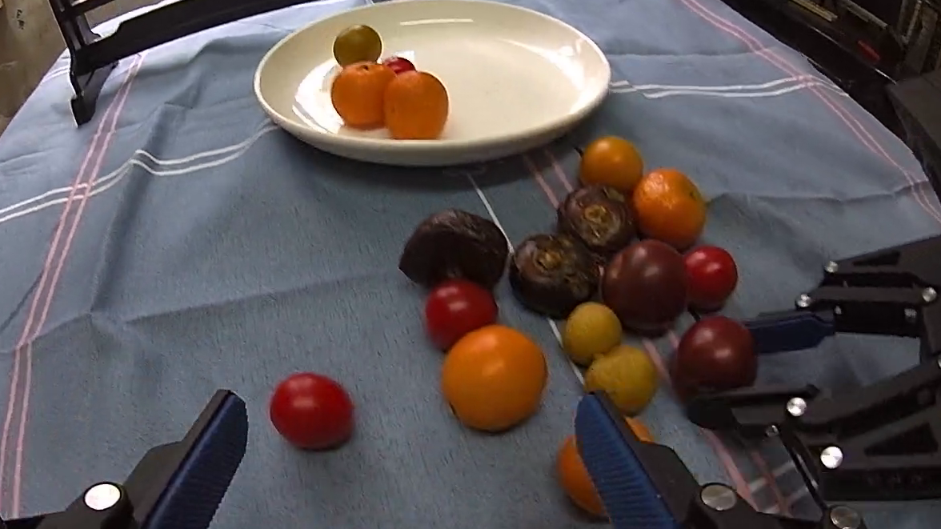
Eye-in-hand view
For my lab report, what is the width of the red cherry tomato located at (x=311, y=410)? I need it in centimeters. Tell me briefly. Something like 3.2 cm.
For this image, determine the depth of the white plate located at (x=546, y=95). I need it in centimeters. Tell me briefly. 33.0 cm from the camera.
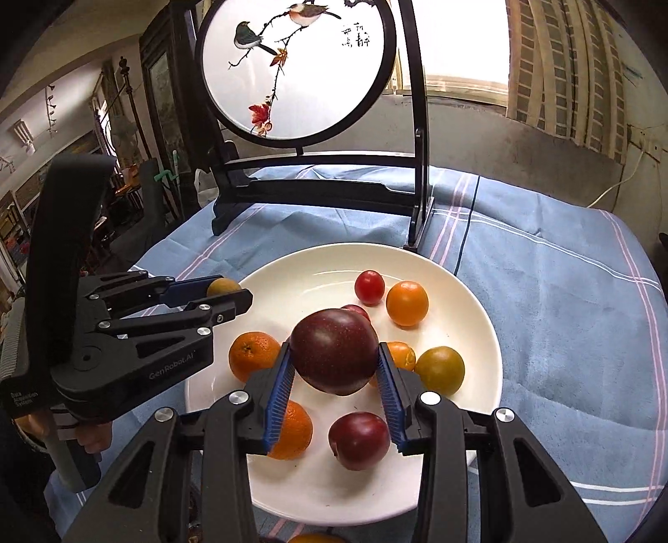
For my lab report, what is the width of the large dark red plum located at (x=334, y=350)? I need it in centimeters. Tell me briefly. Something like 3.7 cm.
For this image, determine the depth of the large dark red plum located at (x=334, y=350). I need it in centimeters. Tell me briefly. 10.0 cm from the camera.
